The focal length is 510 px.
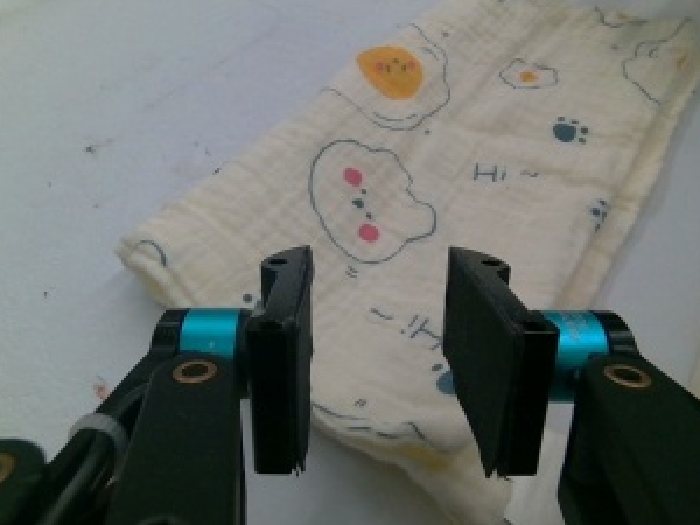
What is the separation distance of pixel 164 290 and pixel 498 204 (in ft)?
0.439

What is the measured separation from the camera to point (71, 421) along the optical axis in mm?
152

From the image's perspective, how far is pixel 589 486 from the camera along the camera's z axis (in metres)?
0.072

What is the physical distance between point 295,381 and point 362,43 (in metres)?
0.270

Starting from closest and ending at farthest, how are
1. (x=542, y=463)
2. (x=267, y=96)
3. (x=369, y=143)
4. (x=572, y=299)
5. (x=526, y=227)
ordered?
(x=542, y=463) < (x=572, y=299) < (x=526, y=227) < (x=369, y=143) < (x=267, y=96)

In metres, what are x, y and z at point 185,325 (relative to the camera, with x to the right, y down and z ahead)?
(-0.027, 0.010, 0.081)

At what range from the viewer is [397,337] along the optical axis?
167mm

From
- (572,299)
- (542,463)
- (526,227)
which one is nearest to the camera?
(542,463)

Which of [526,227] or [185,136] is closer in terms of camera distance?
[526,227]

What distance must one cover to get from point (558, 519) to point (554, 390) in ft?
0.251

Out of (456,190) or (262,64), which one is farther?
(262,64)

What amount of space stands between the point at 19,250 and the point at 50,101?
0.115 meters

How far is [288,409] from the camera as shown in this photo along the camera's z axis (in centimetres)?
7.5

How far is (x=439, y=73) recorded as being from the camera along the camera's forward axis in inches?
10.35

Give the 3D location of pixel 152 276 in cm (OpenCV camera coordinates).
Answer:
(-6.8, 0.5, 17.3)

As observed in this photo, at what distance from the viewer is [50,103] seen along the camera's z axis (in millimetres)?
270

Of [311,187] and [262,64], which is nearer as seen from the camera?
[311,187]

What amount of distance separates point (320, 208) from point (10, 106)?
19.7 centimetres

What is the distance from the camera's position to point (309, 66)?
28.6cm

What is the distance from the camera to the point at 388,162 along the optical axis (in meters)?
0.224

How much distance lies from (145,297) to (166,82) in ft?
0.498

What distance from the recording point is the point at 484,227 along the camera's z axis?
20.1 centimetres

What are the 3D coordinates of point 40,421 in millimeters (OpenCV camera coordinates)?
(-96, 49, 152)
